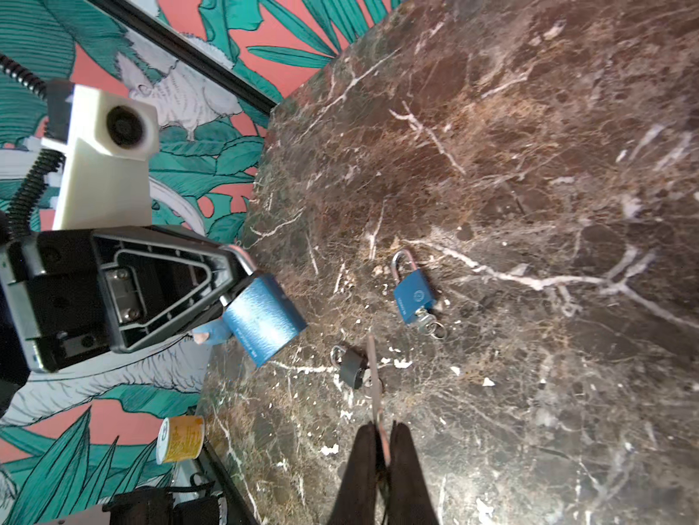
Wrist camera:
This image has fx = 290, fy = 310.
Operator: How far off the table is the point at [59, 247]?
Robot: 24.2 centimetres.
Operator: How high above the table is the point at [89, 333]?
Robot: 22.1 centimetres.
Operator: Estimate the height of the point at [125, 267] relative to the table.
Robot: 21.5 centimetres.
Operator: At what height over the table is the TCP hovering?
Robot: 15.2 centimetres.
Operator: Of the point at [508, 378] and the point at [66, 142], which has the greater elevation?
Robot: The point at [66, 142].
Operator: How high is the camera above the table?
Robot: 22.7 centimetres.
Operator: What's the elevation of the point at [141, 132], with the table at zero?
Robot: 22.5 centimetres.
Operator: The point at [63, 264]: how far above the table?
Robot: 23.9 centimetres.
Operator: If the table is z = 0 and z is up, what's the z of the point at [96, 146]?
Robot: 24.1 centimetres.
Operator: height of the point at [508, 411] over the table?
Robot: 0.0 centimetres.
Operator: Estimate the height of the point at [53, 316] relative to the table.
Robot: 23.7 centimetres.
